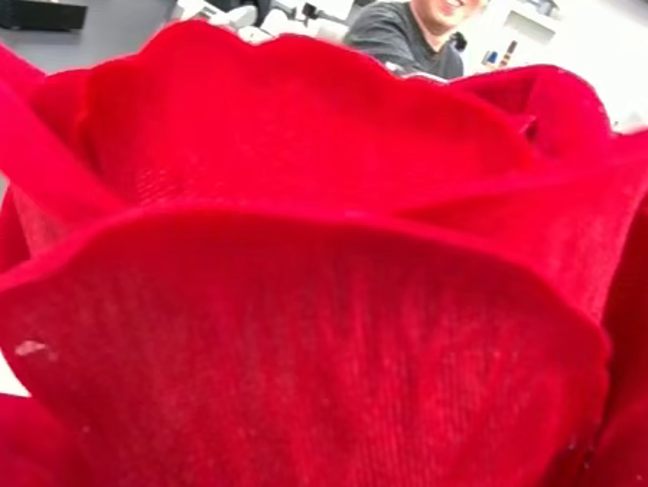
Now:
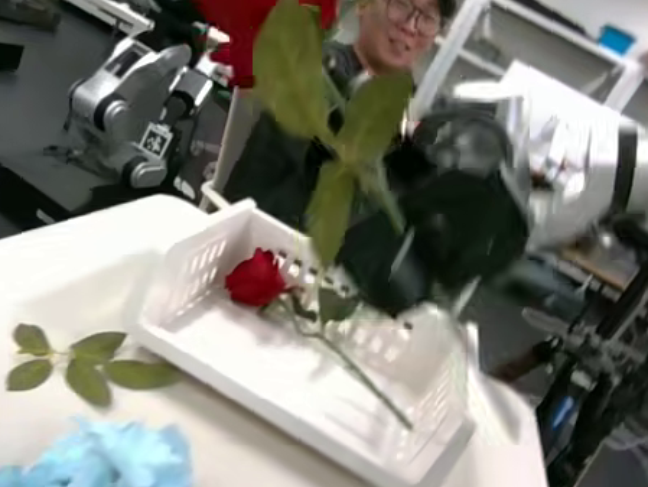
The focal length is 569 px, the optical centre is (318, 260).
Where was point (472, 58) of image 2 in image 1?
[526, 12]
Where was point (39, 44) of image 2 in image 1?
[99, 4]
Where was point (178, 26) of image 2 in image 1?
out of view
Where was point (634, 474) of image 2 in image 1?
out of view
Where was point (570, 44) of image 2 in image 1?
out of view
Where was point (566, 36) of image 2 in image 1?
out of view
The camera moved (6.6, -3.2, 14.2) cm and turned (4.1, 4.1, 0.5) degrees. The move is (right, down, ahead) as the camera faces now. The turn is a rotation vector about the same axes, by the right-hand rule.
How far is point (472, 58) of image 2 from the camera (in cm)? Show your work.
In image 1: (526, 12)
Lens distortion: small
Without the rotation = (526, 12) rotated by (-4.1, -4.1, -0.5) degrees = (474, 62)
Shift in y = 62 - 58 = 4 px, too small to triangulate
Depth by eye ≈ 508.1 cm
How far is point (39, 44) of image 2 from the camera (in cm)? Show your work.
In image 1: (99, 4)
Lens distortion: small
Without the rotation = (99, 4) rotated by (-4.1, -4.1, -0.5) degrees = (56, 47)
Shift in x = 56 - 39 = 17 px
Pixels from centre = 56 - 318 = -262 px
Depth = (focal length · move right - pixels from centre · move ahead) / shift = (569 · 6.6 - (-262) · 14.2) / 17 = (3755.4 - (-3720.4)) / 17 = 7475.8 / 17 = 439.8 cm
